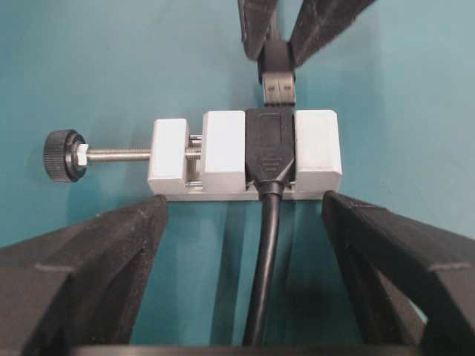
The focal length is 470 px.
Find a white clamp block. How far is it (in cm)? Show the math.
Position in the image: (317, 141)
Opposite edges: (318, 110), (318, 191)
Size in pixels = 191 − 110 = 81 px
Physical size ≈ 2.8 cm
Distance from the camera = focal length × physical size ÷ size in pixels = 470 × 2.8 ÷ 81 = 16.2 cm
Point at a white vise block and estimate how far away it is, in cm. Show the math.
Position in the image: (167, 165)
Opposite edges: (151, 155), (185, 157)
Size in pixels = √((185 − 151)² + (157 − 155)²) = 34 px
Physical size ≈ 1.2 cm
Distance from the camera = focal length × physical size ÷ size in pixels = 470 × 1.2 ÷ 34 = 16.6 cm
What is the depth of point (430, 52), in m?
0.183
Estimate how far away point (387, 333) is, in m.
0.117
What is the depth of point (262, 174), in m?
0.155
